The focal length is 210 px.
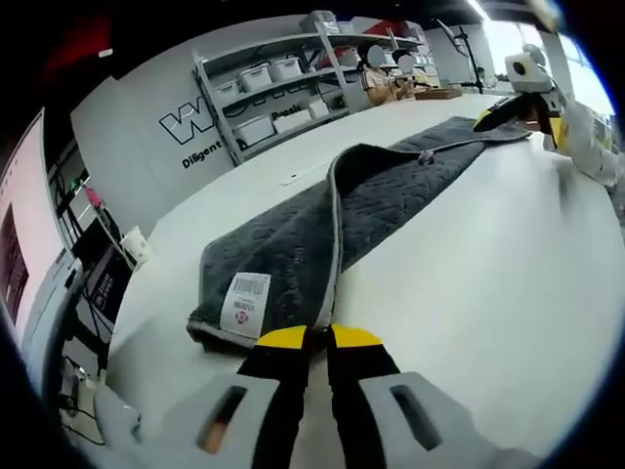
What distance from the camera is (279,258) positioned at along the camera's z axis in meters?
0.18

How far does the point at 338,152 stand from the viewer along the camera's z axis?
1.502ft

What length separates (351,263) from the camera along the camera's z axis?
174mm

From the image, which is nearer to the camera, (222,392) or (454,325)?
(222,392)

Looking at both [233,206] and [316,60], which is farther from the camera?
[316,60]

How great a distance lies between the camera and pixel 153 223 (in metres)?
1.95

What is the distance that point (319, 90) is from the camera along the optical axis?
2506 millimetres

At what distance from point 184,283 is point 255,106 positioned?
268.0 centimetres

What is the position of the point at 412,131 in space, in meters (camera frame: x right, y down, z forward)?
(0.243, -0.259, 0.434)

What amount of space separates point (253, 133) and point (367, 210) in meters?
2.22

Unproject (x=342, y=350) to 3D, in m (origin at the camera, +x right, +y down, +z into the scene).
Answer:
(0.011, 0.049, 0.076)

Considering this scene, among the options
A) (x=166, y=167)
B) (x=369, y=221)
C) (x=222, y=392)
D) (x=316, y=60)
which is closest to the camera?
(x=222, y=392)

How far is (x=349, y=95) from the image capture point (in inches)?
79.88

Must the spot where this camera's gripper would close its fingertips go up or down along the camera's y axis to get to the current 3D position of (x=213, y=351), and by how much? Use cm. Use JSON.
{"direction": "down", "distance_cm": 5.1}

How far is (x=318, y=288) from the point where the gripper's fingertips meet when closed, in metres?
0.03

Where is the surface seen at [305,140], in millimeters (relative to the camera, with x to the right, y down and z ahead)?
(-46, -380, 775)

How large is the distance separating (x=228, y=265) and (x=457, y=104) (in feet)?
3.75

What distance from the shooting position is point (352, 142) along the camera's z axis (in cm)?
49.9

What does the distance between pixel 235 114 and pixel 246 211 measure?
2.45m

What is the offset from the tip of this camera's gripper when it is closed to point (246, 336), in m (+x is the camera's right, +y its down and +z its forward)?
(-0.052, 0.029, 0.016)

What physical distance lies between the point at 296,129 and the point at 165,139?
1599 millimetres

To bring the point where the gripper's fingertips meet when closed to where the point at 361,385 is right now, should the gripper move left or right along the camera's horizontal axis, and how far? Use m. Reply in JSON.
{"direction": "right", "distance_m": 0.017}

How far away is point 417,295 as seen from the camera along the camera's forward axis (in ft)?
0.42

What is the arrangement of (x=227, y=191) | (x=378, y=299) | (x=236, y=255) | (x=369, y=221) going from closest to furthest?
(x=378, y=299)
(x=369, y=221)
(x=236, y=255)
(x=227, y=191)

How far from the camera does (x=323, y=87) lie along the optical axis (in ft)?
8.26

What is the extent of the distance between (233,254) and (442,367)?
23.8cm
